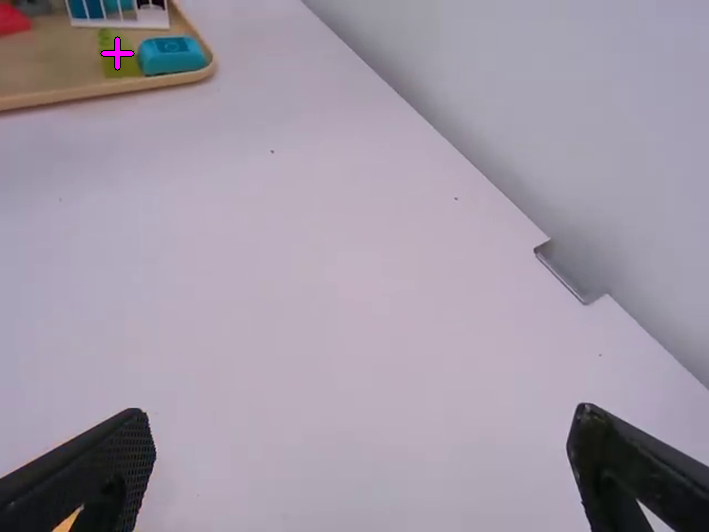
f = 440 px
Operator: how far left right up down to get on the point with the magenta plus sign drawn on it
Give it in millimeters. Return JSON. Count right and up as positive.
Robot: {"right_mm": -226, "up_mm": 80}
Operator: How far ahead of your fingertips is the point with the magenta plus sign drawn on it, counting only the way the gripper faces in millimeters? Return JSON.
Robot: {"result_mm": 380}
